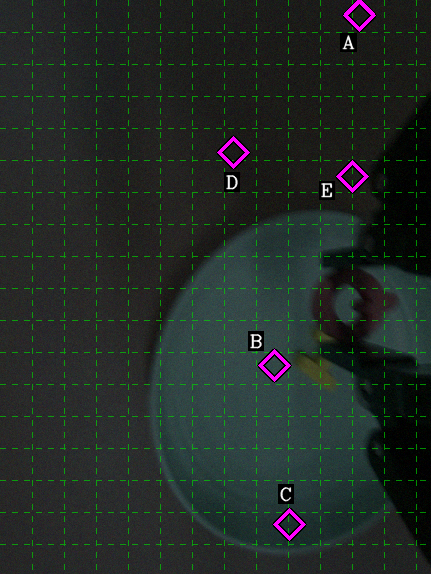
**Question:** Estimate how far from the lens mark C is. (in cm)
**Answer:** 21.2

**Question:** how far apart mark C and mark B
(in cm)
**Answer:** 9.7

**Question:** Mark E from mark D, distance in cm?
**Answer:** 8.4

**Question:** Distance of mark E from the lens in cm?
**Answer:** 23.1

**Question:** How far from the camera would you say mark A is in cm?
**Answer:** 22.9

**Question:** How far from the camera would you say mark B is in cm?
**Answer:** 21.7

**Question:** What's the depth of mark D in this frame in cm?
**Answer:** 20.7

